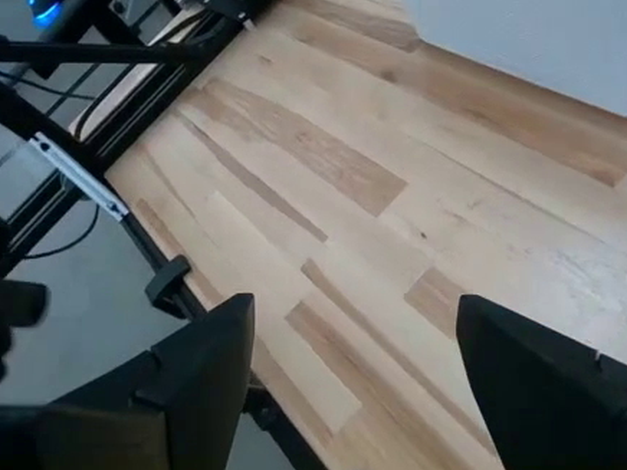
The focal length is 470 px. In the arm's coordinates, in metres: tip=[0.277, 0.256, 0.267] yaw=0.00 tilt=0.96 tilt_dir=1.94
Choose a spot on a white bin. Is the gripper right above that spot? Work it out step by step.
White bin: pixel (604, 35)
Where the gripper would land: (506, 432)
Error right in the image: about 0.124 m
Error up in the image: about 0.250 m
Image right, in the arm's axes = (cos(yaw), sin(yaw)) = (cos(0.00), sin(0.00)) = (1.000, 0.000)
Image up, in the arm's axes = (-sin(yaw), cos(yaw)) = (0.000, 1.000)
Move = error right * image right + error up * image up = 0.124 * (1.000, 0.000) + 0.250 * (0.000, 1.000) = (0.124, 0.250) m
New position = tip + move = (0.277, 0.256) + (0.124, 0.250) = (0.401, 0.506) m
Length of the move = sqrt(0.124^2 + 0.250^2) = 0.279 m
Lined up (within 0.02 m)? 0.279 >= 0.02, so no
